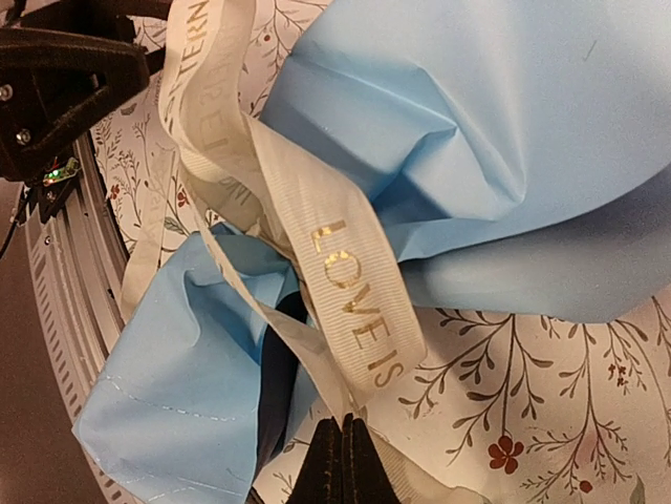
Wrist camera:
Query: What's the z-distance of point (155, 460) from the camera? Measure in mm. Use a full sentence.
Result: The distance between the lens and point (155, 460) is 116 millimetres.
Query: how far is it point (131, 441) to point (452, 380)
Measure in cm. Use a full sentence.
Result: The segment joining point (131, 441) and point (452, 380) has a length of 14.6 centimetres.
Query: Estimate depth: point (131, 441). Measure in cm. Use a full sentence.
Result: Point (131, 441) sits 12.0 centimetres from the camera.
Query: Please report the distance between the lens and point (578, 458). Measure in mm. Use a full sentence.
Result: Relative to the camera, point (578, 458) sits at a depth of 121 millimetres.
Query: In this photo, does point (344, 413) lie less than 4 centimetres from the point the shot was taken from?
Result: No
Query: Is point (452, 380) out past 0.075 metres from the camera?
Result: Yes
